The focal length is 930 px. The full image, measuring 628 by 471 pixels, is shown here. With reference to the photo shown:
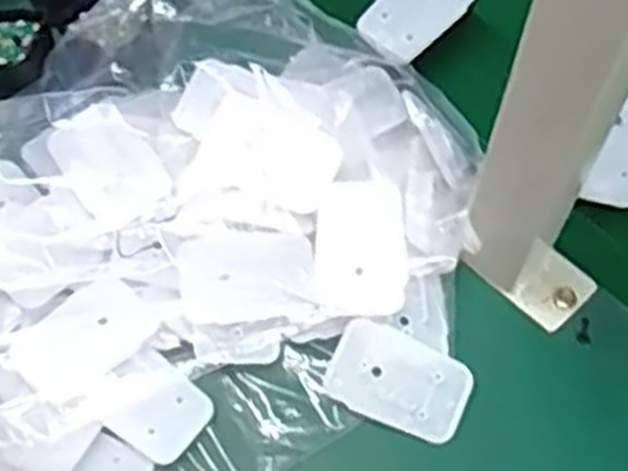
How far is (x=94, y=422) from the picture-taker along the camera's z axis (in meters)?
0.44

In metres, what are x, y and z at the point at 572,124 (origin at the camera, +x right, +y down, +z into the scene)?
(0.103, -0.044, 0.376)

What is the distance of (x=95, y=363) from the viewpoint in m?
0.45

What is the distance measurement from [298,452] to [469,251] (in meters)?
0.14

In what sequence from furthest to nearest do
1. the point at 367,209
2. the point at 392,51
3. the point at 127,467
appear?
the point at 392,51
the point at 367,209
the point at 127,467

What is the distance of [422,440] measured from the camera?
0.45 metres

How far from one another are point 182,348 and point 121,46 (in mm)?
174

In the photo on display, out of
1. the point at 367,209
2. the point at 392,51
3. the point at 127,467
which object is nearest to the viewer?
the point at 127,467

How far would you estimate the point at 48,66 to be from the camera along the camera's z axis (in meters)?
0.53

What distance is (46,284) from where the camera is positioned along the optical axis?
442 millimetres

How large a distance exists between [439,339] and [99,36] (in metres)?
0.25

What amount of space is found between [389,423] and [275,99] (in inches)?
6.91

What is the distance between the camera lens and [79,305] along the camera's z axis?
45.6 centimetres

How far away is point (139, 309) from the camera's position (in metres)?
0.46

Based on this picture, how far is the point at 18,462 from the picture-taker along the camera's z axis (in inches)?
16.49

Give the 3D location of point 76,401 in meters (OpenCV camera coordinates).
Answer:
(-0.114, 0.080, 0.439)

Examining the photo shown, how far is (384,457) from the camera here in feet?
1.47

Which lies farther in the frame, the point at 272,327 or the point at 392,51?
the point at 392,51

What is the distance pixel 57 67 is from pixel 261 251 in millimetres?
164

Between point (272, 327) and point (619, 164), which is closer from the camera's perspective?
point (272, 327)

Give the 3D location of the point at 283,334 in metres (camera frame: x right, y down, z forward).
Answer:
(-0.015, 0.049, 0.460)

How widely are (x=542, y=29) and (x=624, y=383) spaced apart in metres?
0.21
